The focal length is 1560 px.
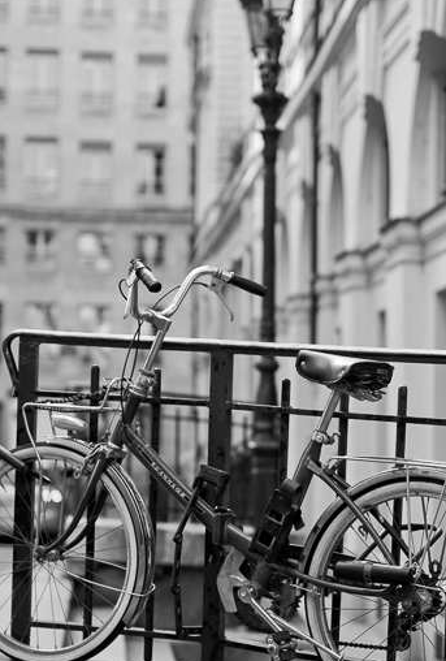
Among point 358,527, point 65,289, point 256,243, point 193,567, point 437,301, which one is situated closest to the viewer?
point 358,527

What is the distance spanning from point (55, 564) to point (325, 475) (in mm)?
1067

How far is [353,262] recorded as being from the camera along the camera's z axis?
18487 millimetres

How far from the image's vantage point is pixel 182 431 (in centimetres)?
1718

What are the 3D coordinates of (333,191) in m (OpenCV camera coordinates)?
(1.52, -1.90, 21.55)

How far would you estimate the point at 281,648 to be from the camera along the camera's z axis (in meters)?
4.94

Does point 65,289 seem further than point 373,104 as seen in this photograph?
Yes

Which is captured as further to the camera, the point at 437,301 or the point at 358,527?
the point at 437,301

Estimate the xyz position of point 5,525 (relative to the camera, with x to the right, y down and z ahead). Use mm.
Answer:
(-772, 691, 5561)

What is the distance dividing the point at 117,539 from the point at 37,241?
198 ft

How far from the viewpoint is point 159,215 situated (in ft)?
225

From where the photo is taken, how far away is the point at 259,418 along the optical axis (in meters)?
16.2

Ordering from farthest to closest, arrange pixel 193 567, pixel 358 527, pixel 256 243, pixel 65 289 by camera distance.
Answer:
pixel 65 289
pixel 256 243
pixel 193 567
pixel 358 527

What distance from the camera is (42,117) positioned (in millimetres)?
68819

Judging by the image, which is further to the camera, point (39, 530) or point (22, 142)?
point (22, 142)

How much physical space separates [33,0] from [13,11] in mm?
1017

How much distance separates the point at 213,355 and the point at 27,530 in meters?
0.88

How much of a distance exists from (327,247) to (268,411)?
16.7 metres

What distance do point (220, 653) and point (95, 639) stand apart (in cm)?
42

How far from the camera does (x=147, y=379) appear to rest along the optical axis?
207 inches

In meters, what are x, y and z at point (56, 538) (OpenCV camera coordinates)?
(-0.57, 0.71, 5.33)

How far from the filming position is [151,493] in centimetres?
548

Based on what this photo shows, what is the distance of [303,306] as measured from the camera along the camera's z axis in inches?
893
